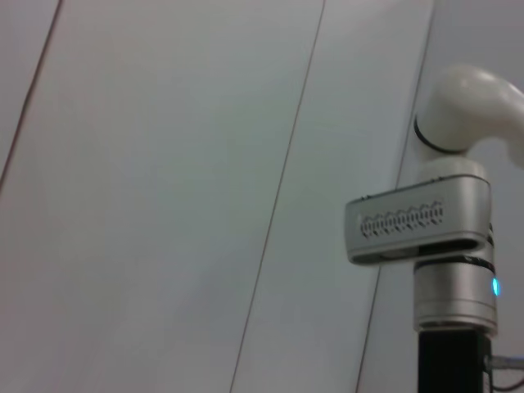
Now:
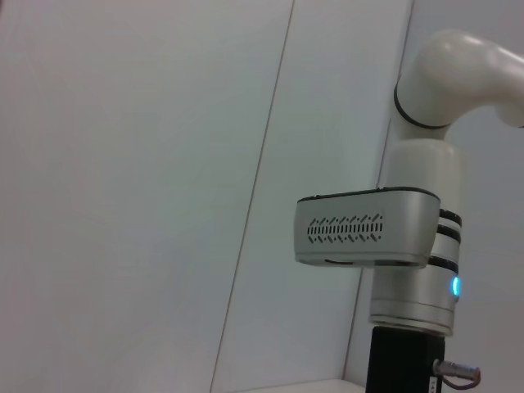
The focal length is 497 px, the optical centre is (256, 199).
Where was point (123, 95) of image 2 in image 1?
[150, 142]
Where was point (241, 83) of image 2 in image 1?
[261, 128]
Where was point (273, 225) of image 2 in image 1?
[286, 264]
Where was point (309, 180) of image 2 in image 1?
[322, 220]
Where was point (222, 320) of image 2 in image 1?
[235, 359]
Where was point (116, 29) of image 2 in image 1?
[147, 81]
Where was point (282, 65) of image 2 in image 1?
[299, 111]
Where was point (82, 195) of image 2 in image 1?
[108, 237]
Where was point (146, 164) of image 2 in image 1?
[169, 206]
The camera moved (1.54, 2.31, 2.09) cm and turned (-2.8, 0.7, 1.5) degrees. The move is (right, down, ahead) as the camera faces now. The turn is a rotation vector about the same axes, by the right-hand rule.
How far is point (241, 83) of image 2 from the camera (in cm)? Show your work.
Same point in image 1: (261, 128)
Lens distortion: small
Without the rotation = (261, 128) rotated by (2.8, -0.7, -1.5) degrees = (253, 103)
Shift in y = 103 - 83 = 20 px
Pixels from centre = 103 - 199 = -96 px
Depth = (focal length * move down - pixels from centre * move ahead) / shift = (497 * 2.31 - (-96) * 2.09) / 20 = (1148.07 - (-200.64)) / 20 = 1348.71 / 20 = 67.4 cm
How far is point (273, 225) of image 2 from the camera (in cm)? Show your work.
Same point in image 1: (286, 264)
Lens distortion: small
Without the rotation = (286, 264) rotated by (2.8, -0.7, -1.5) degrees = (281, 239)
Shift in y = 239 - 225 = 14 px
Pixels from centre = 239 - 199 = 40 px
Depth = (focal length * move down - pixels from centre * move ahead) / shift = (497 * 2.31 - 40 * 2.09) / 14 = (1148.07 - 83.6) / 14 = 1064.47 / 14 = 76.0 cm
